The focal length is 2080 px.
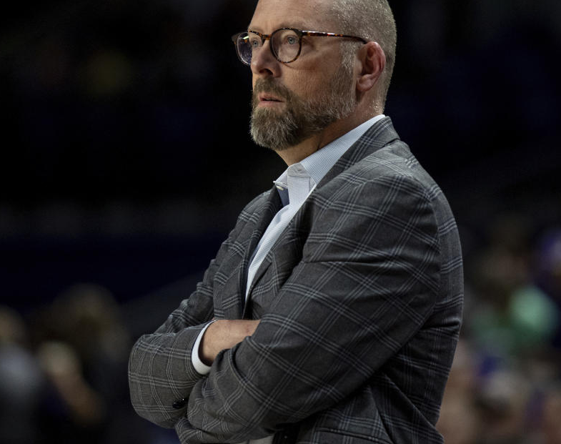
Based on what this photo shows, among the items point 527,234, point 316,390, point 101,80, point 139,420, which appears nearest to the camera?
point 316,390

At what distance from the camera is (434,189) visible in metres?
3.53

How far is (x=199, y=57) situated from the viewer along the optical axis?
17055 mm

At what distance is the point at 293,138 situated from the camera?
3749 mm

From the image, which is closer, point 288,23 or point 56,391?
point 288,23

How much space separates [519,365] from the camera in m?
11.2

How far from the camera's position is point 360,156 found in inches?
145

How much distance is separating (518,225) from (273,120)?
9.46m

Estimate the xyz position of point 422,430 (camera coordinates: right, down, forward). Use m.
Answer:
(0.24, 0.35, 3.45)

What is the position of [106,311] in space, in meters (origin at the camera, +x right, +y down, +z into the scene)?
(-0.99, 0.51, 11.80)

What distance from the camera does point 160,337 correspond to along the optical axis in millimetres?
3831

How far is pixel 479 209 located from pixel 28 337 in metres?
3.90

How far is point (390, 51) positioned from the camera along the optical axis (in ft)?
12.7

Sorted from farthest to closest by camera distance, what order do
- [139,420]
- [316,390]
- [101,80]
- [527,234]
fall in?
[101,80]
[527,234]
[139,420]
[316,390]

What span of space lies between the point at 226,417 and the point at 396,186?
47cm

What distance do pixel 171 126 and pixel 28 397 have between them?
5.34 meters

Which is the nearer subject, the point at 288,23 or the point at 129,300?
the point at 288,23

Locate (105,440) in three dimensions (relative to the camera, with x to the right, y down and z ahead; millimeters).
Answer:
(-932, 1164, 11066)

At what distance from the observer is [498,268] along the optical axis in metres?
12.0

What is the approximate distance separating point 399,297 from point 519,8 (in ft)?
49.5

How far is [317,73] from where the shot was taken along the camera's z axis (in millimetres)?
3691

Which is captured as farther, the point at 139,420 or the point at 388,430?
the point at 139,420

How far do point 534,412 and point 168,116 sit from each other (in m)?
6.83
